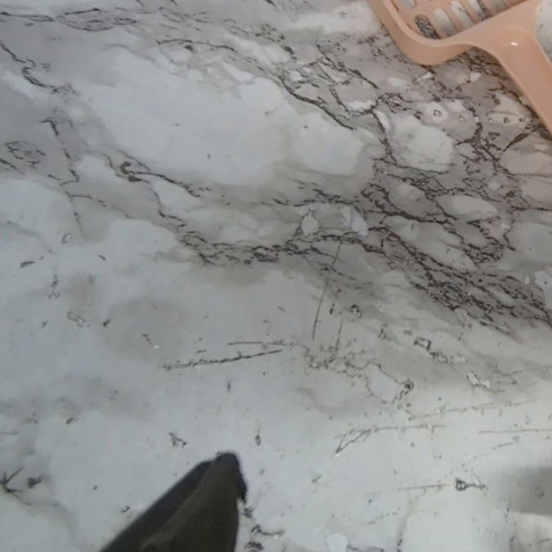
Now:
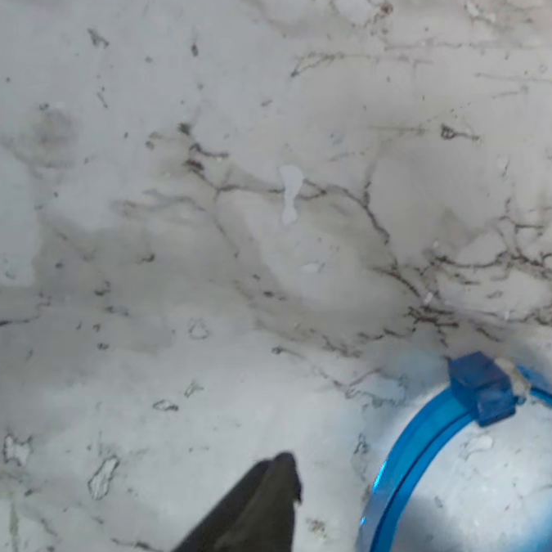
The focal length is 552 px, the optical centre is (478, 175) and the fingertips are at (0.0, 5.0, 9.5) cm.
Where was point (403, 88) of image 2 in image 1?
[425, 451]
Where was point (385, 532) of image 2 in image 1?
out of view
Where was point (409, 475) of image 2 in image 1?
out of view
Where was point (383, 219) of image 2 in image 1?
out of view
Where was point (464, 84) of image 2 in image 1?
[470, 441]
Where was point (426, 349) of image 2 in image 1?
out of view
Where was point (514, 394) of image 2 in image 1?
out of view
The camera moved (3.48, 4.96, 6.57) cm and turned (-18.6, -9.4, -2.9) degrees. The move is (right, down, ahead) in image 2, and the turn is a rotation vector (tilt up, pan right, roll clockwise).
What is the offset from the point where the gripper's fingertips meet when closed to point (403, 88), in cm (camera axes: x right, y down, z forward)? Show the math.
Same point in image 1: (425, 451)
Lens distortion: small, but non-square pixels can throw off triangulation
Estimated depth ≈ 16.3 cm
Right of the camera ≈ -2.2 cm
Down from the camera ≈ -2.4 cm
From the fingertips = (right, down, depth) - fingertips = (-2.2, -2.4, 16.3) - (0.0, 5.0, 9.5) = (-2.2, -7.4, 6.8) cm
Would the fingertips close on that exact spot? no
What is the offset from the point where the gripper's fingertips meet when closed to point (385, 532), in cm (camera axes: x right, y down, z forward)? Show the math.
Same point in image 1: out of view, so can't triangulate
Estimated depth ≈ 13.1 cm
Right of the camera ≈ -2.2 cm
Down from the camera ≈ 7.9 cm
From the fingertips = (right, down, depth) - fingertips = (-2.2, 7.9, 13.1) - (0.0, 5.0, 9.5) = (-2.2, 2.9, 3.6) cm
Would the fingertips close on that exact spot? no
